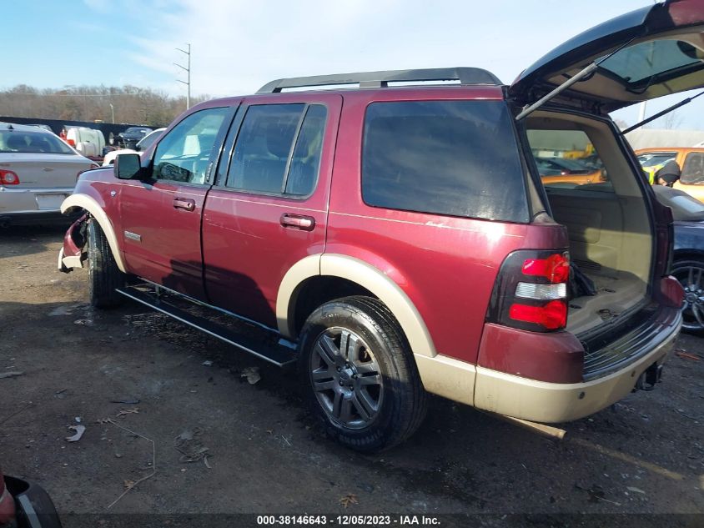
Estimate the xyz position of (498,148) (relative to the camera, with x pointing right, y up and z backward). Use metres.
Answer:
(0.68, 0.54, -2.29)

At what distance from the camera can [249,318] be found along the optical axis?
3507mm

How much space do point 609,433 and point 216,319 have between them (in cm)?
340

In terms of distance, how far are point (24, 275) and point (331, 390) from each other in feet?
16.3

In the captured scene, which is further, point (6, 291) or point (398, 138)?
point (6, 291)

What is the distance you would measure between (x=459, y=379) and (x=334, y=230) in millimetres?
1035

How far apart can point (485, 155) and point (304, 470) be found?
1904 millimetres

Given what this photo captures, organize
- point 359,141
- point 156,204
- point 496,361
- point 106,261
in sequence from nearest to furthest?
point 496,361
point 359,141
point 156,204
point 106,261

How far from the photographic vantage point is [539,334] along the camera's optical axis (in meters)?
2.16

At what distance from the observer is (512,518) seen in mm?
2429

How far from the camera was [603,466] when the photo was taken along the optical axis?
2.88 metres

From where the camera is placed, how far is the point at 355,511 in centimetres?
243

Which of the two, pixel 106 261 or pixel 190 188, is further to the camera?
pixel 106 261

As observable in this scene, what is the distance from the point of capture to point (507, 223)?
2.19m

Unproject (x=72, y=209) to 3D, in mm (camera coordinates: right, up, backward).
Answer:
(-2851, 555, -5069)

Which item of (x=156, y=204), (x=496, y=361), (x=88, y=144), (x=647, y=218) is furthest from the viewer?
(x=88, y=144)

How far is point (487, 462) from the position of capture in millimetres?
2872

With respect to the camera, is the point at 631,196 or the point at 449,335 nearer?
the point at 449,335

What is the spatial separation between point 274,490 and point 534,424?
139cm

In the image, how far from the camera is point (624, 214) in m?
3.37

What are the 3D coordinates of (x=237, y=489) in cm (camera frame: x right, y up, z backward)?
(-59, -115, -253)

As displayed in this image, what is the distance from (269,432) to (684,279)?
4.33 m

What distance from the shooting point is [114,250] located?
4.50 m
